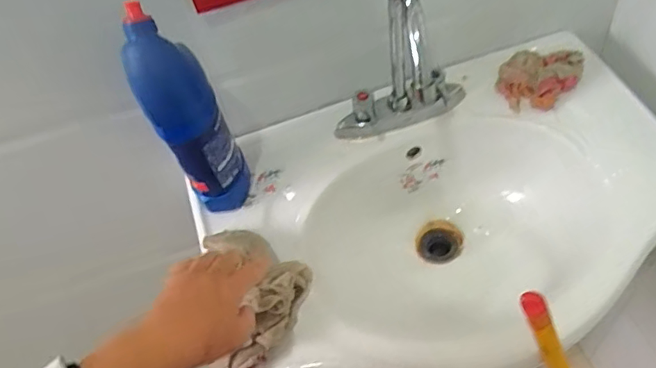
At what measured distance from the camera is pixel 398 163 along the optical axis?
0.77 metres

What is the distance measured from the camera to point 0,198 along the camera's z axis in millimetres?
776

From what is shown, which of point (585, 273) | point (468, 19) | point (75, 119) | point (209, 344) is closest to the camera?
point (209, 344)

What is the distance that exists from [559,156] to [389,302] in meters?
0.31

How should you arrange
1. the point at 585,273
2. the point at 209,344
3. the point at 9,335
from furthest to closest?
the point at 9,335
the point at 585,273
the point at 209,344

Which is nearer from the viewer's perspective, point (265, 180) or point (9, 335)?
point (265, 180)

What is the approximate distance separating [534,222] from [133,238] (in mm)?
636

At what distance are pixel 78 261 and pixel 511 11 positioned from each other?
2.585 ft

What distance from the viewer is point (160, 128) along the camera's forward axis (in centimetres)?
58.8

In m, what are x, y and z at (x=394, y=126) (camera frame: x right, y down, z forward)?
(0.092, -0.080, 0.758)

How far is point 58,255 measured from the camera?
2.993 feet

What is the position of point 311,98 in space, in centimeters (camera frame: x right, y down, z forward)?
(-2.1, -11.7, 76.9)

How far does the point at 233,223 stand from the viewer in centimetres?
72.7

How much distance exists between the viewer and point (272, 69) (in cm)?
69.9

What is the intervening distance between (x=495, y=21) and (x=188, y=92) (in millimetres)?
463

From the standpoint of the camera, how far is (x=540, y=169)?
72.8cm

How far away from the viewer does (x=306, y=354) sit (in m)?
0.60

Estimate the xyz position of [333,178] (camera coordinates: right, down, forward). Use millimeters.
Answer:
(9, -7, 730)

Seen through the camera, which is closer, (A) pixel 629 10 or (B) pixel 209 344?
(B) pixel 209 344

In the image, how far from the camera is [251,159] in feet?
2.53

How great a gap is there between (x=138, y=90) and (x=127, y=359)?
262mm

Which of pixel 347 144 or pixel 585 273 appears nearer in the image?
pixel 585 273

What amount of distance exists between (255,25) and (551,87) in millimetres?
403
